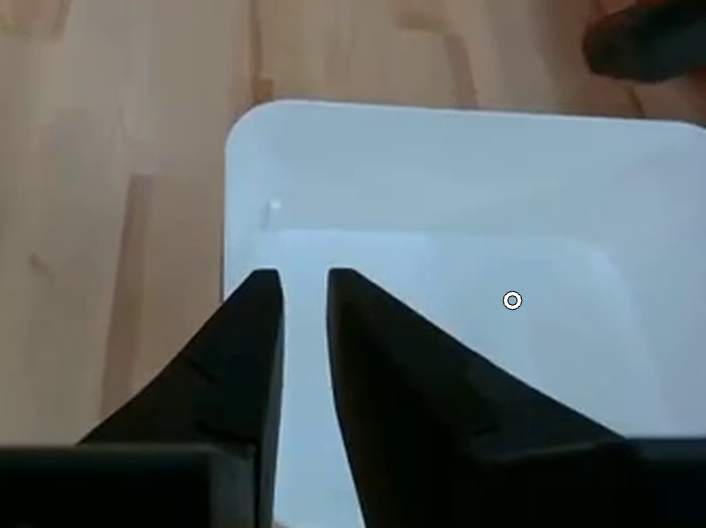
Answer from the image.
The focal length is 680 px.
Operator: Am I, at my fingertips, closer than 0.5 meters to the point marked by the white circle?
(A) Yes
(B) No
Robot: (A) Yes
